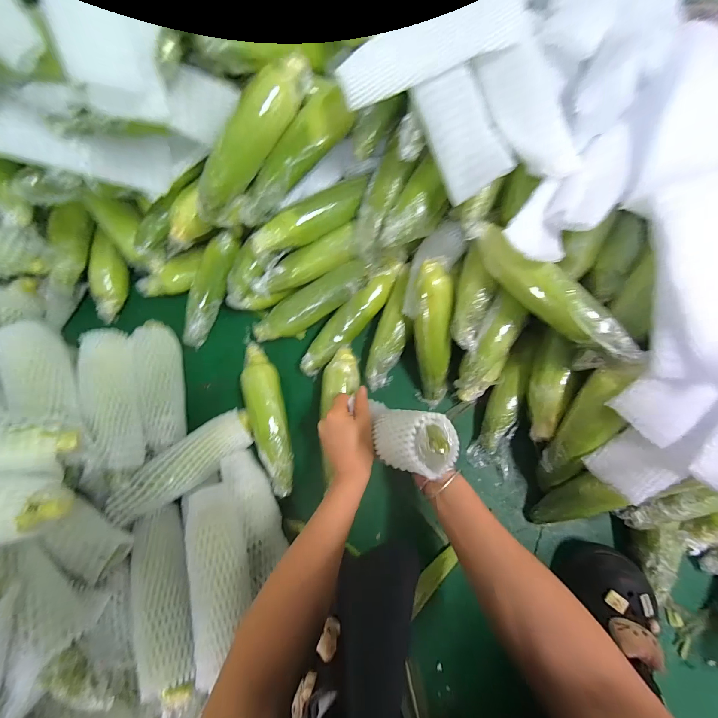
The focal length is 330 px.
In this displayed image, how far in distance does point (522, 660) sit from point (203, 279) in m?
0.613

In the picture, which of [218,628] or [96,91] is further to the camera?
[218,628]

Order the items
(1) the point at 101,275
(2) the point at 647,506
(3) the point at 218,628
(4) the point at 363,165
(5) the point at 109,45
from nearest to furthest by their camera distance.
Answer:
(5) the point at 109,45, (3) the point at 218,628, (2) the point at 647,506, (4) the point at 363,165, (1) the point at 101,275

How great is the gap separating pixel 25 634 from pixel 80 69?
21.08 inches

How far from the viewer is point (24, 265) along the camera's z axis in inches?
20.24

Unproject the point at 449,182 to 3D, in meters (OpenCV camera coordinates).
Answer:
(0.113, -0.220, 0.406)

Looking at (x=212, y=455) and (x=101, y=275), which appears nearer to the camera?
(x=212, y=455)

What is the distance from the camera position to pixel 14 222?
1.486 ft

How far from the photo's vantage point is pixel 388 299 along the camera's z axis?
0.542 meters

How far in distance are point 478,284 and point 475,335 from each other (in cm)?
7.1

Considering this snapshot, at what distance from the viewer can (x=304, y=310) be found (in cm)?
53.4

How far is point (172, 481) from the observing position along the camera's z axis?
1.494 feet

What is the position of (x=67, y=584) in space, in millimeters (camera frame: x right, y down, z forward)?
(-327, 252, 365)

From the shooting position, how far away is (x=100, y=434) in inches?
17.19

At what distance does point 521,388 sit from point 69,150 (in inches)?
25.78

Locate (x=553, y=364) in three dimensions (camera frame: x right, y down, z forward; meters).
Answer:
(0.265, 0.008, 0.444)

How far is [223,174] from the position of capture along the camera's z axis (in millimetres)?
426

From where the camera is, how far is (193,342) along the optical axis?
57.4 cm

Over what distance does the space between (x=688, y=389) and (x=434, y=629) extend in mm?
441

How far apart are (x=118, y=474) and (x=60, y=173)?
1.269ft

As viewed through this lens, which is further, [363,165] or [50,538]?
[363,165]

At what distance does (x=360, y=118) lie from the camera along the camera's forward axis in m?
0.444

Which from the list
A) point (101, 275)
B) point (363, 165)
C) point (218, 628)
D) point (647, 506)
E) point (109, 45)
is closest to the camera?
point (109, 45)
